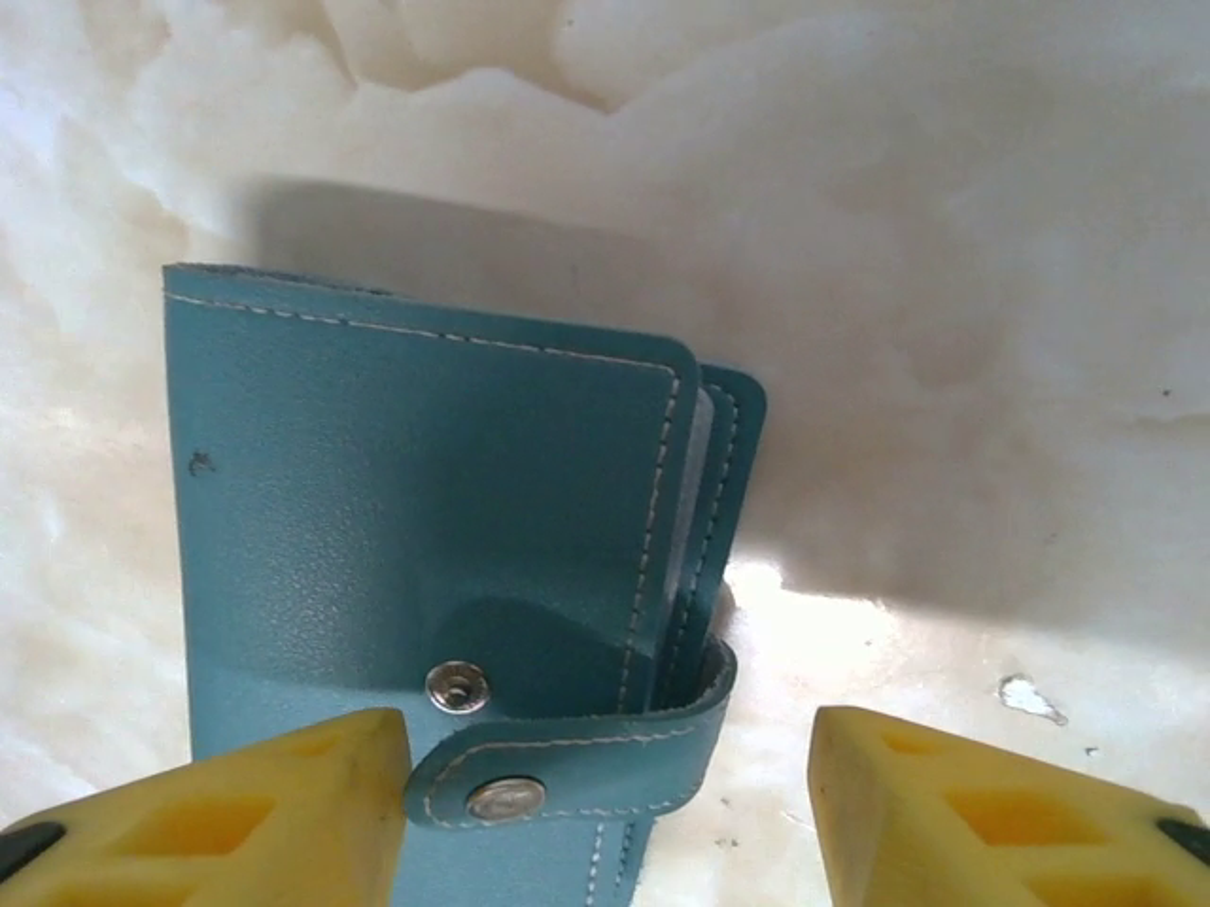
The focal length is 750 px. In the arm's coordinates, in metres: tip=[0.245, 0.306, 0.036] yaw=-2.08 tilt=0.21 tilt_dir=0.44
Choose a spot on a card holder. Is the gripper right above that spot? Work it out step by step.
Card holder: pixel (430, 496)
Going straight down, the gripper lands at: (610, 742)
Error right in the picture ≈ -0.024 m
Error up in the picture ≈ 0.030 m
Picture right, in the arm's axes = (cos(yaw), sin(yaw)) = (cos(-2.08), sin(-2.08)) = (-0.487, -0.873)
Picture up, in the arm's axes = (-sin(yaw), cos(yaw)) = (0.873, -0.487)
Move = error right × picture right + error up × picture up = -0.024 × (-0.487, -0.873) + 0.030 × (0.873, -0.487) = (0.038, 0.006) m
Target = tip + move = (0.245, 0.306) + (0.038, 0.006) = (0.283, 0.312) m
Length of the move = √(0.038² + 0.006²) = 0.038 m
Lined up (within 0.02 m)? 0.038 ≥ 0.02, so no
